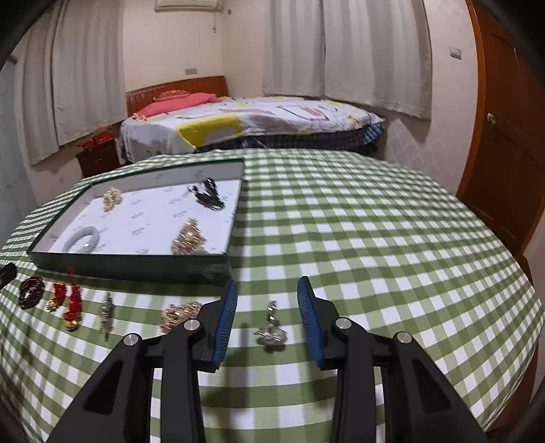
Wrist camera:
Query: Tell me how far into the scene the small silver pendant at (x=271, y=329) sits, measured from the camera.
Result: Depth: 13.0 centimeters.
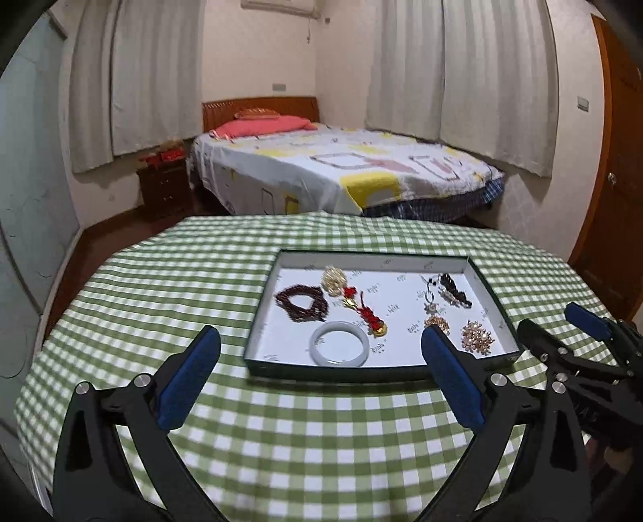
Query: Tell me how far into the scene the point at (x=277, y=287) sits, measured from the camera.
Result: Depth: 36.6 centimeters.
